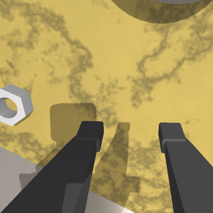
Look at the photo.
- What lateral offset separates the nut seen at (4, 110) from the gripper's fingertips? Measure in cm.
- For the fingers to line up with the nut seen at (4, 110), the hand should shift 12.3 cm to the left.
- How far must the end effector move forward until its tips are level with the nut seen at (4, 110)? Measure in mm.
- Along where the gripper points, the separation between its tips and the nut seen at (4, 110) is 113 mm.
